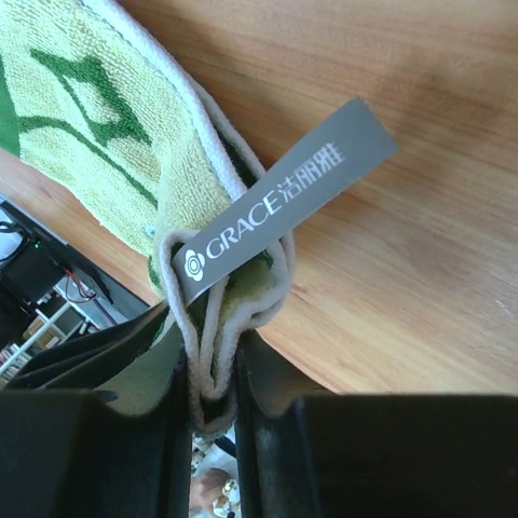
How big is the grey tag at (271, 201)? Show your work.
Real size ≈ 5.9 cm
Edges: (176, 273), (378, 122)
Size in the image = √((378 − 176)² + (273 − 122)²) = 252 px
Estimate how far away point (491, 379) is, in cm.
12.8
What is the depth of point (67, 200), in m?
0.324
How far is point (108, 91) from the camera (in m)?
0.126
